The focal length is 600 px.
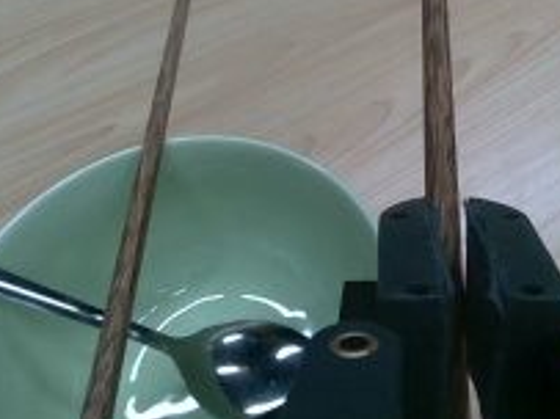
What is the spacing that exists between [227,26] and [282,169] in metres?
0.163

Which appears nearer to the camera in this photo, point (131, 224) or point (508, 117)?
point (131, 224)

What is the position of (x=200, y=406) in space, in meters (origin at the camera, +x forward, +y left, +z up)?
(0.194, 0.024, -0.062)

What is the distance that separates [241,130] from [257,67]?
0.135 feet

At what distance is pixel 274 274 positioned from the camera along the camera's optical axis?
0.220 metres

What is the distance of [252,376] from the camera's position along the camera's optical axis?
183 millimetres

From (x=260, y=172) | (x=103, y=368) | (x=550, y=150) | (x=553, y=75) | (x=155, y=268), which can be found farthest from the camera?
(x=553, y=75)

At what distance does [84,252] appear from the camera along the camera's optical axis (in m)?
0.199

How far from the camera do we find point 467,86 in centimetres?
28.3

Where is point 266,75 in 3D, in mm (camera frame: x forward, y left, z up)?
(303, 6, 66)

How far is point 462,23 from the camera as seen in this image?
1.008ft

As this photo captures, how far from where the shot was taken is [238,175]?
0.652 feet

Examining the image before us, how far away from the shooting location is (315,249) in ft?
0.656

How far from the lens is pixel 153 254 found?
214 mm

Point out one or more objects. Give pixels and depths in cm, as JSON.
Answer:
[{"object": "metal spoon", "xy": [249, 362], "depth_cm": 18.4}]

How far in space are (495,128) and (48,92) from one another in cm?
21.7

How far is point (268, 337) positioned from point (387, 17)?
0.659 ft

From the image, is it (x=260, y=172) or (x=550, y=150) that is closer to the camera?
(x=260, y=172)
